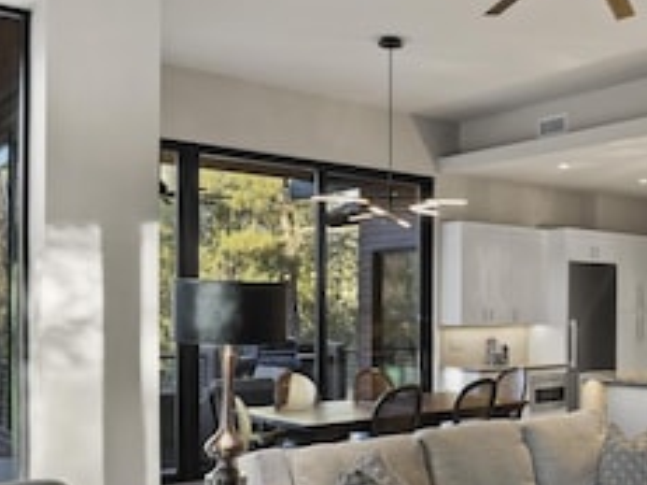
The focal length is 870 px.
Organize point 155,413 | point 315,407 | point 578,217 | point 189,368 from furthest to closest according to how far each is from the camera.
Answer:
1. point 578,217
2. point 189,368
3. point 315,407
4. point 155,413

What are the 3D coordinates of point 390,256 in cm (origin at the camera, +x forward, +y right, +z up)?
(874, 71, -15)

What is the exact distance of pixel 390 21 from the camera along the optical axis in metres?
6.13

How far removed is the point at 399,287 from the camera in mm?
8736

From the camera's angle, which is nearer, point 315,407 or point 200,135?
point 315,407

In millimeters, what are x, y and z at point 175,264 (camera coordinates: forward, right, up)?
(7527, -1153, -210)

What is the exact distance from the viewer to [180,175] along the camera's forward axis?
7.54 meters

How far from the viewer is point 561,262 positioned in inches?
363

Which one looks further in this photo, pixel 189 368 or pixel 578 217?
pixel 578 217

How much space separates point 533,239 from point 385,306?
1.80 metres

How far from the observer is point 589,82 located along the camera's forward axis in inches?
299

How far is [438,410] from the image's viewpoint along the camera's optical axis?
615 centimetres

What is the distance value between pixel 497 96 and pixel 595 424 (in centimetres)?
426

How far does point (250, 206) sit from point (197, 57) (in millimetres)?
1345

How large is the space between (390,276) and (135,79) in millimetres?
4611

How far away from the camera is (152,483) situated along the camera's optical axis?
4.39m

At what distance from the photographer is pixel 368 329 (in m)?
8.56

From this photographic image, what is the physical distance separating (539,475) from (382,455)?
942mm

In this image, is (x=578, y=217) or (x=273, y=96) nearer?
(x=273, y=96)

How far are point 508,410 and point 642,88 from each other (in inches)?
119

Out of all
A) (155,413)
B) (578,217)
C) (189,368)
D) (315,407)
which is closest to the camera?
(155,413)

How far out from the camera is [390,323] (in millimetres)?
8685

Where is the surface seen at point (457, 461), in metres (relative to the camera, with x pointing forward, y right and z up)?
(3.88, 0.62, -1.00)
